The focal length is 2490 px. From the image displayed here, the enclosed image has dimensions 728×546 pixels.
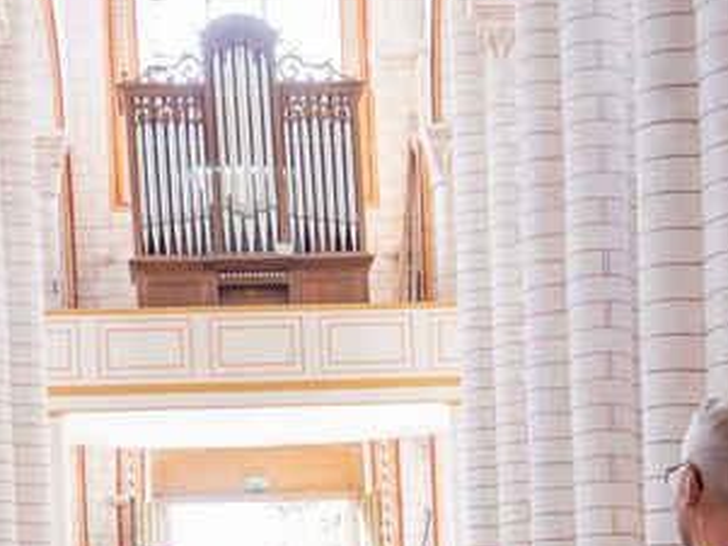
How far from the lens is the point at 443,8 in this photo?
93.4 ft

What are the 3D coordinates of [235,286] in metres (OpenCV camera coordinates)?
(-1.38, 0.14, 26.92)

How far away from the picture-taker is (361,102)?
2999cm

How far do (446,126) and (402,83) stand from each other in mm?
3864

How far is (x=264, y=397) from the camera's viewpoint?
2550 centimetres

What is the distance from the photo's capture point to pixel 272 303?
26726 millimetres

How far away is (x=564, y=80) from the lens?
16171 mm

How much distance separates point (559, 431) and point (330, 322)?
8151 mm

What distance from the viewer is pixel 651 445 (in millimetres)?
12064

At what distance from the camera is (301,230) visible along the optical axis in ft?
89.2

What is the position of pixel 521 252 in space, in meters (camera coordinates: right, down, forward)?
(1.18, -0.15, 18.69)

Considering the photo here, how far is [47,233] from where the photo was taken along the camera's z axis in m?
28.4

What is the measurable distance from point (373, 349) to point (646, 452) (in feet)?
44.3

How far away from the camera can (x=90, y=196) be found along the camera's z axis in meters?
30.0

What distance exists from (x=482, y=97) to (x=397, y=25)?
352 inches

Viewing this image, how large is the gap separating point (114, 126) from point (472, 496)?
10.2 meters

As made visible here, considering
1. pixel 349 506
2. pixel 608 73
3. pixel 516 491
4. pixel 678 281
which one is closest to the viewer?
pixel 678 281

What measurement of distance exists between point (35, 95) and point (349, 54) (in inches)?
167

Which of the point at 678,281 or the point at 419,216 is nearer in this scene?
the point at 678,281

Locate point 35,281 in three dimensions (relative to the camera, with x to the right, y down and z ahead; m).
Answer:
(-2.99, 0.07, 22.88)

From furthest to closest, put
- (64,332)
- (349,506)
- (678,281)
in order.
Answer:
(349,506), (64,332), (678,281)

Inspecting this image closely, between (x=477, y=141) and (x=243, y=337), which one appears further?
(x=243, y=337)

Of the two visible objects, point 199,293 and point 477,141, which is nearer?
point 477,141
